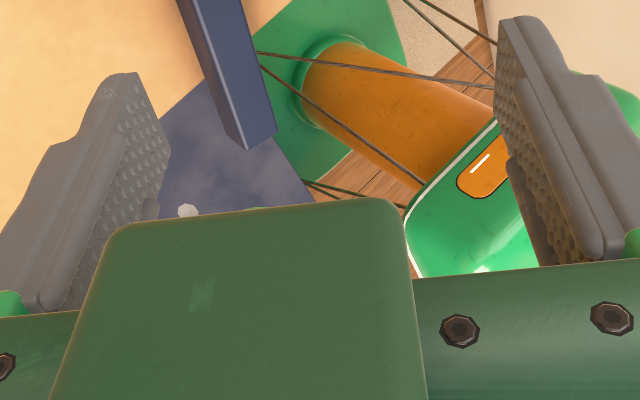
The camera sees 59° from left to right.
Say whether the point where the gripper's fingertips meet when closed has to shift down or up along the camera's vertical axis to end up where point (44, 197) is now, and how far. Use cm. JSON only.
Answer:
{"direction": "down", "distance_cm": 3.0}

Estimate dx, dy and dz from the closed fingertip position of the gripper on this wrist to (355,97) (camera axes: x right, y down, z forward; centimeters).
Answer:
(5.8, -13.7, 76.2)

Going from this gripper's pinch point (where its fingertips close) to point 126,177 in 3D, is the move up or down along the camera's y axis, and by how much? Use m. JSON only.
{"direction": "down", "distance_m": 0.025}

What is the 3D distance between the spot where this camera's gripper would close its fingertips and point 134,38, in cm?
8.4

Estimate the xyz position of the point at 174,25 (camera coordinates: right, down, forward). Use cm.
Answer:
(-5.4, -6.4, 20.6)

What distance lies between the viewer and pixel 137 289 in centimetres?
5.2

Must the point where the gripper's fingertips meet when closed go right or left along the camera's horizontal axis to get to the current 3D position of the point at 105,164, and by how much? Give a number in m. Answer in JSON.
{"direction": "left", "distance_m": 0.047}

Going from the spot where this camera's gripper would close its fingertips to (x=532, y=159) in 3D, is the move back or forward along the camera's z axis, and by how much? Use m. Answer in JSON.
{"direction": "back", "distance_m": 0.034}

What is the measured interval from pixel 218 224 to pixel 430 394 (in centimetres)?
3.1

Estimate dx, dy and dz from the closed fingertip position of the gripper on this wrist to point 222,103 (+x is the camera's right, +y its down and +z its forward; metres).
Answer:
(-0.039, -0.008, 0.067)

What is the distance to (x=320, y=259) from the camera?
0.169ft

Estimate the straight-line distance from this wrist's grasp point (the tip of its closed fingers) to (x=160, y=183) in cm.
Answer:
5.1

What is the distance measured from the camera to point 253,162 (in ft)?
1.658

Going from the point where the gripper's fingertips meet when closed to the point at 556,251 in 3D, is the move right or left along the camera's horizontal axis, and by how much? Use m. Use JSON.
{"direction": "right", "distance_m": 0.047}

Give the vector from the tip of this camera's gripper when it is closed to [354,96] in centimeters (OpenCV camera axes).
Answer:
(5.7, -13.9, 76.4)

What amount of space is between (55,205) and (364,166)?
5.467 feet

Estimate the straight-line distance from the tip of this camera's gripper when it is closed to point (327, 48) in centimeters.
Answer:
88.1

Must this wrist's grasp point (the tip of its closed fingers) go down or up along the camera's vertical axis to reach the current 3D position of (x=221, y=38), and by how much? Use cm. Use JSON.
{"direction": "up", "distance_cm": 2.7}

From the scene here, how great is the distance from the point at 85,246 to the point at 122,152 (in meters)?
0.029

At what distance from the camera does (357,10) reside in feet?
3.421
